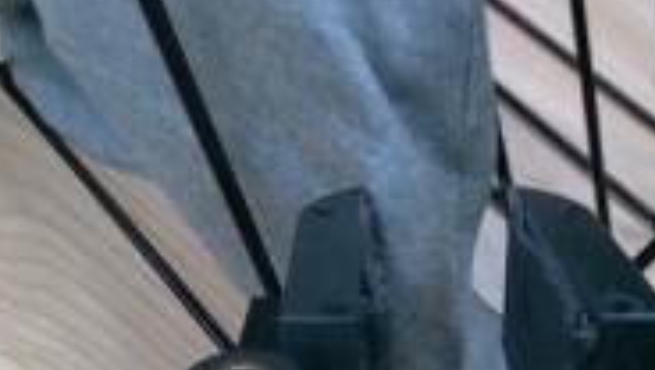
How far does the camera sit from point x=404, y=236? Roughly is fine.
13 cm
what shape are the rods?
they're long, thin and straight.
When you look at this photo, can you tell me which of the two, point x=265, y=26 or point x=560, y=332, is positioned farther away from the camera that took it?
point x=265, y=26
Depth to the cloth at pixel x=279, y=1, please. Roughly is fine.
13 cm
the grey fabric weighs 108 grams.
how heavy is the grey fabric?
108 grams
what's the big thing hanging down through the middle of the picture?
a piece of grey cloth
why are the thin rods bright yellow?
they're not yellow, they're black
